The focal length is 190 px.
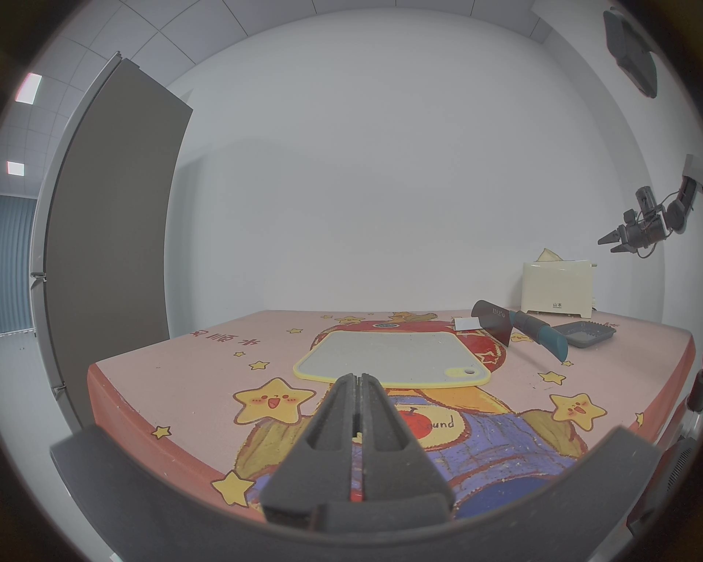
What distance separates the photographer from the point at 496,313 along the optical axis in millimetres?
308

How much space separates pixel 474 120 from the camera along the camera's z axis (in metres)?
0.490

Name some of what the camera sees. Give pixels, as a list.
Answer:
- bread (548, 255)
- knife (523, 325)
- toaster (558, 289)
- tray (584, 334)
- cutting board (391, 358)
